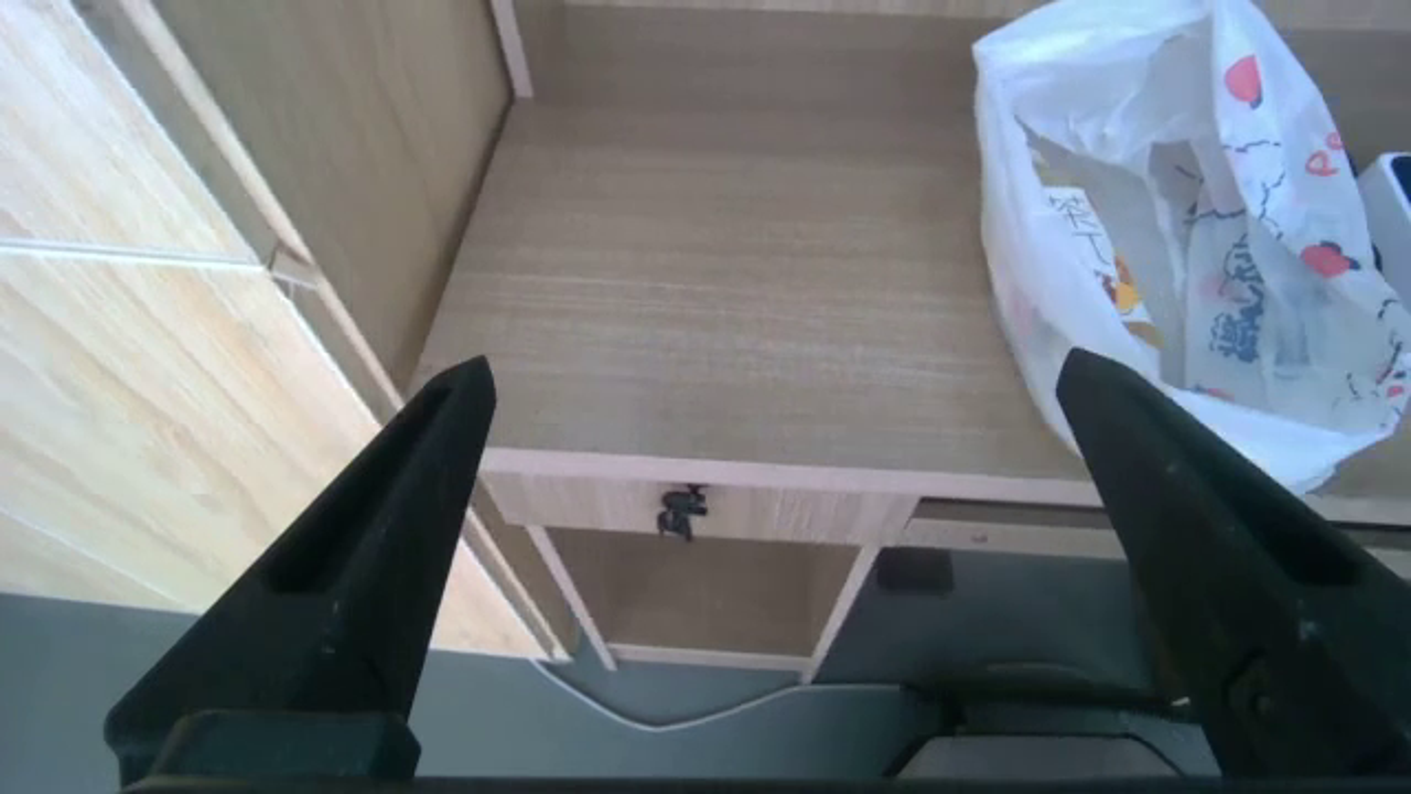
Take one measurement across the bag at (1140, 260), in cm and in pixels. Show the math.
Real size: about 22.7 cm
Edge pixels: (1001, 316), (1351, 178)
Size in the image = sqrt((1351 - 1001)^2 + (316 - 178)^2) = 376 px
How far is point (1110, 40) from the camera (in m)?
0.47
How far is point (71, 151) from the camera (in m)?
0.29
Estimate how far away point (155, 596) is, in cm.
89.5
